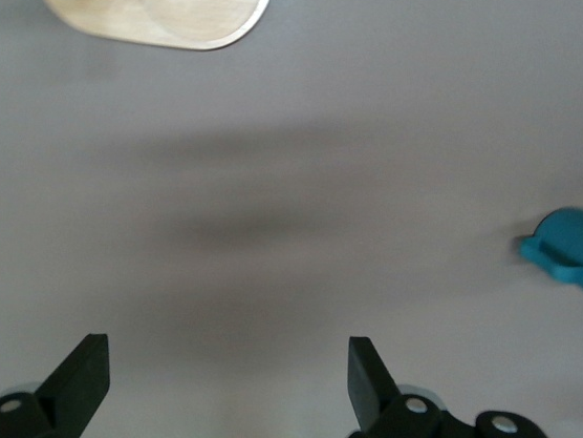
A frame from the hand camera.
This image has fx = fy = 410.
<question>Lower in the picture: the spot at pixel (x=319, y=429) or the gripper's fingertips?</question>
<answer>The spot at pixel (x=319, y=429).</answer>
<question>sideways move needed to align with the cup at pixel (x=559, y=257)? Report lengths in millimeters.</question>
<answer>Right 326 mm.</answer>
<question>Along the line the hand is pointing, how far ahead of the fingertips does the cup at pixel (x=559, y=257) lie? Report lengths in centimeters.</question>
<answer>25.4 cm.</answer>
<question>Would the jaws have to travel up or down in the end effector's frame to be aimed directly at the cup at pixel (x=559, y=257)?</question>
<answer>Down.</answer>
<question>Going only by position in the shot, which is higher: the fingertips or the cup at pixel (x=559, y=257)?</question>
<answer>The cup at pixel (x=559, y=257).</answer>
